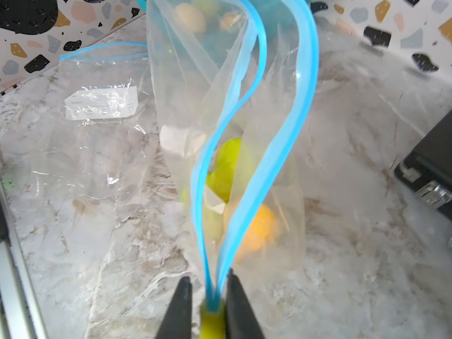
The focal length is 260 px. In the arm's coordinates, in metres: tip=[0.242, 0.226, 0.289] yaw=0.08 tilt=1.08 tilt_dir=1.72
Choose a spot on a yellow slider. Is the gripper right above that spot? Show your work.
Yellow slider: at (210, 327)
Spot straight below the gripper: (211, 289)
Error right in the image ≈ 0.000 m
Error up in the image ≈ -0.012 m
Image right, in the arm's axes = (cos(yaw), sin(yaw)) = (cos(0.08), sin(0.08)) = (0.997, 0.080)
Image up, in the arm's axes = (-sin(yaw), cos(yaw)) = (-0.080, 0.997)
Move = error right × image right + error up × image up = 0.000 × (0.997, 0.080) + (-0.012) × (-0.080, 0.997) = (0.001, -0.012) m
Goal = tip + move = (0.242, 0.226) + (0.001, -0.012) = (0.243, 0.214) m
Distance to move = √(0.001² + (-0.012)²) = 0.012 m
Lined up (within 0.02 m)? 0.012 < 0.02, so yes
